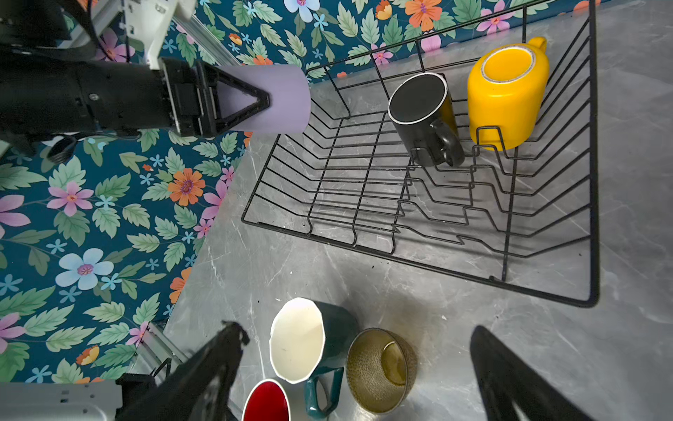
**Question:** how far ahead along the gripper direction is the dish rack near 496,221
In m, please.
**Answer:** roughly 0.212 metres

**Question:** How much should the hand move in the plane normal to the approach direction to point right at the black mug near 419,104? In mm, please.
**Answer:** right 90 millimetres and up 57 millimetres

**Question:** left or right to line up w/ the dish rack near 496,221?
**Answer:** right

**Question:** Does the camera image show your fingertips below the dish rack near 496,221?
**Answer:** yep

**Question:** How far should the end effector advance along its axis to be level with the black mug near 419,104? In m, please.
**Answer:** roughly 0.263 metres

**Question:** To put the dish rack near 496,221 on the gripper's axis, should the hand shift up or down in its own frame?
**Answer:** down

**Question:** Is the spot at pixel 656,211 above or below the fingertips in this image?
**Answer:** above

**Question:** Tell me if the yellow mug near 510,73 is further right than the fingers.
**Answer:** yep

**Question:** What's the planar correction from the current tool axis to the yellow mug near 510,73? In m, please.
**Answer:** right 0.176 metres and up 0.090 metres

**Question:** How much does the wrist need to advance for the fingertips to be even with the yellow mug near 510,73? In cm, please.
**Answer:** roughly 22.6 centimetres

